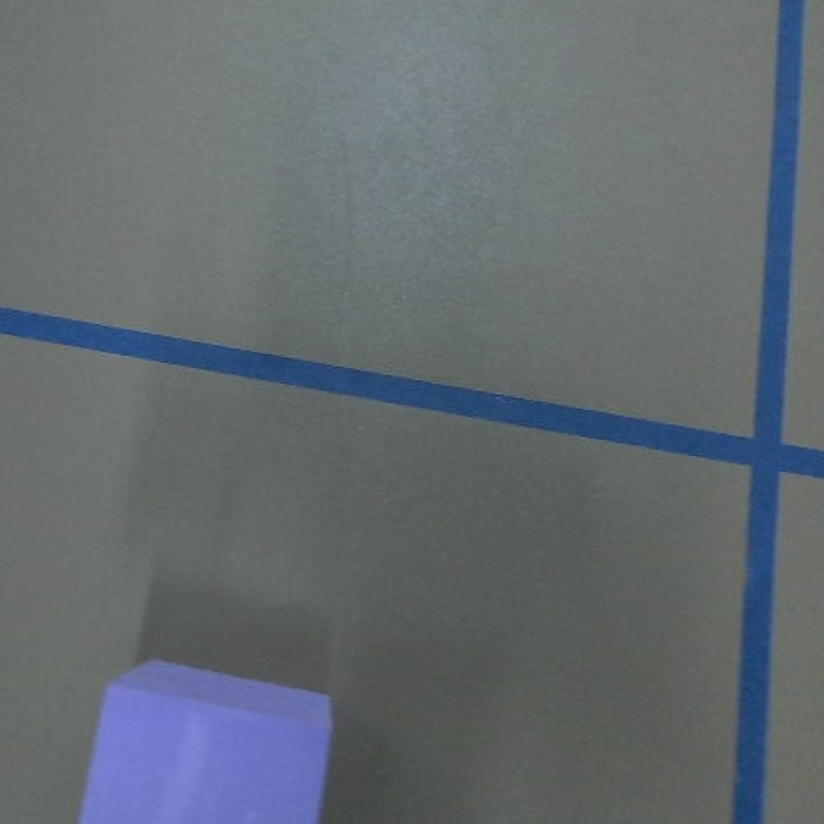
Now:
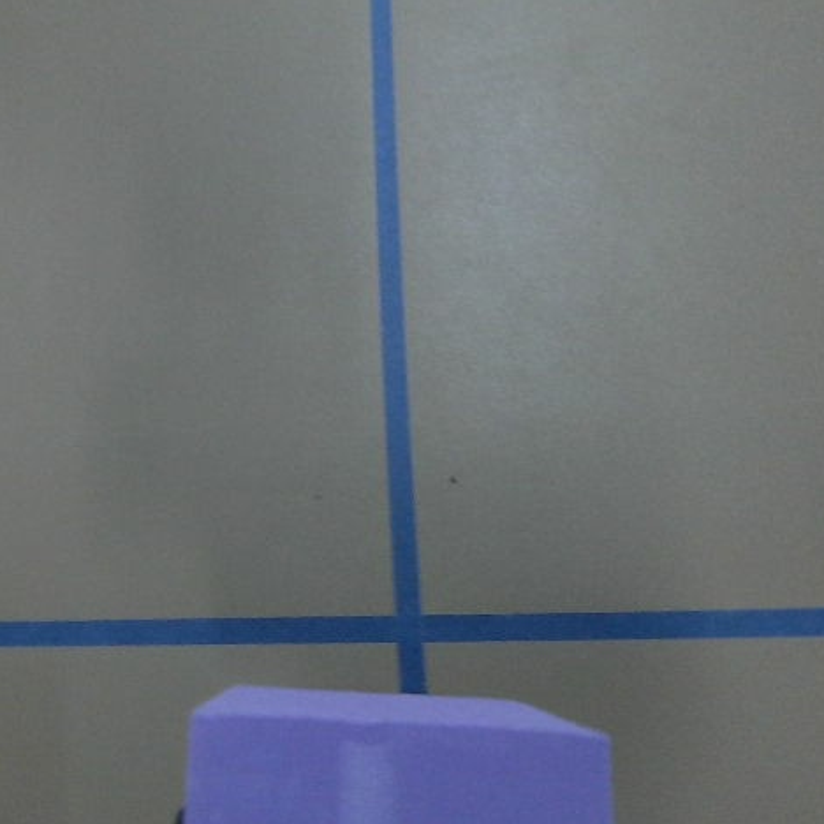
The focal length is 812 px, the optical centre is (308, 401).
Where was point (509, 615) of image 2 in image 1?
out of view
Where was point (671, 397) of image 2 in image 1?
[35, 108]
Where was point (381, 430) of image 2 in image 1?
out of view
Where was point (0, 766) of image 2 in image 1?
out of view
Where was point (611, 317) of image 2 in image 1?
[11, 23]
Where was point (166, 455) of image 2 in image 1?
out of view
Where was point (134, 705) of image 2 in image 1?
out of view
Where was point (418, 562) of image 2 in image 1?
out of view
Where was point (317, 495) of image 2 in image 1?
out of view
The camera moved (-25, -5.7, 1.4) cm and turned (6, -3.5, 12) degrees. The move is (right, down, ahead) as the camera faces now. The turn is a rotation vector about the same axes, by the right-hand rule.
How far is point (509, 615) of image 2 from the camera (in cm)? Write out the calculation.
In image 1: out of view, so can't triangulate
Estimated depth ≈ 30.6 cm
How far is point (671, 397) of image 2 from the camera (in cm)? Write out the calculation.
In image 1: (35, 108)
Lens distortion: small
With the camera's turn undone = (35, 108) rotated by (-6, 3.5, -12) degrees = (52, 259)
Shift in x = 52 − 671 = -619 px
Pixels from centre = 52 − 308 = -256 px
Depth = (focal length × move right − pixels from centre × move ahead) ÷ shift = (812 × (-25) − (-256) × 1.4) ÷ (-619) = (-20300 − (-358.4)) ÷ (-619) = -19941.6 ÷ (-619) = 32.2 cm
